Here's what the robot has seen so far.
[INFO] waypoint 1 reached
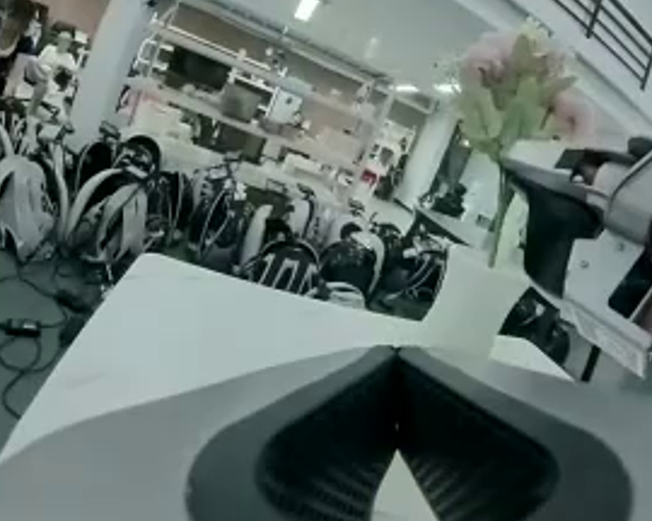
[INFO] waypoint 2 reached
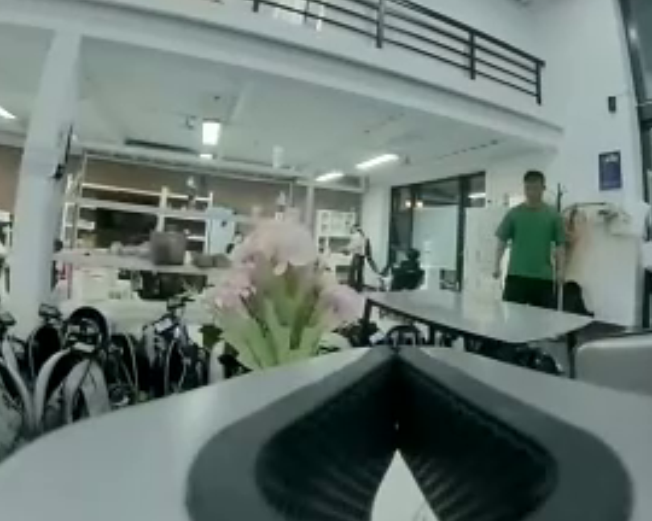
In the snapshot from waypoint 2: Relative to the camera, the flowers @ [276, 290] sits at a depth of 33 centimetres.
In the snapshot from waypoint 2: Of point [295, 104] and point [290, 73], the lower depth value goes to point [290, 73].
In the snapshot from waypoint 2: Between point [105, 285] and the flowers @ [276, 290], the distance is 311 centimetres.
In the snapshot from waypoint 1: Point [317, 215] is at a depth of 247 centimetres.
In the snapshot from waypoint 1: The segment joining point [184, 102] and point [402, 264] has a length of 194 centimetres.
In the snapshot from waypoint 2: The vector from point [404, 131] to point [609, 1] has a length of 302 centimetres.
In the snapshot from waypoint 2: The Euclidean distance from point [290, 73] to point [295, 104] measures 87 centimetres.
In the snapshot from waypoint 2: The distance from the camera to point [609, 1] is 269 centimetres.
